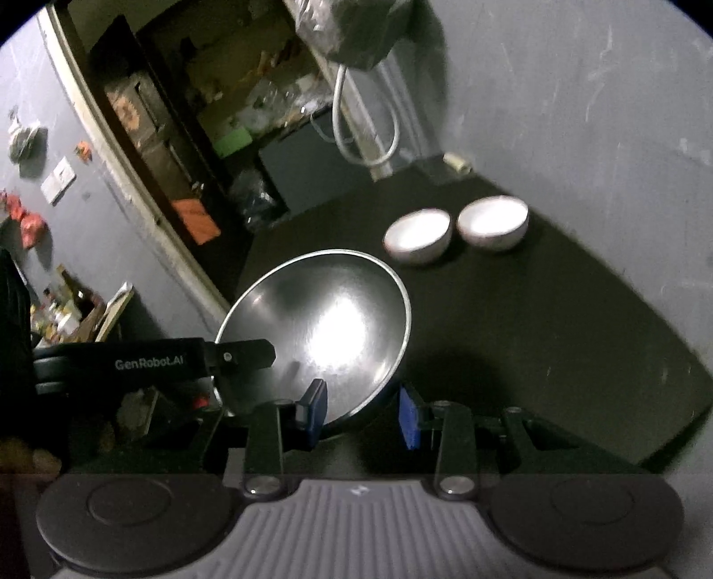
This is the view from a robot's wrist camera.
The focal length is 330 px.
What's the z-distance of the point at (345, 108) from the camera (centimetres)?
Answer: Somewhere near 81.8 centimetres.
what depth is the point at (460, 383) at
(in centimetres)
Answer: Maybe 25.5 centimetres.
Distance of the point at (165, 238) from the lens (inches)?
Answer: The depth is 37.2 inches.
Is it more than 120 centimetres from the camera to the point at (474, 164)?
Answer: no
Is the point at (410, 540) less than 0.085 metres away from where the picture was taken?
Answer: yes
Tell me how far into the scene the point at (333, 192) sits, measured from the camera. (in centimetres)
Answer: It's roughly 131.4 centimetres from the lens.
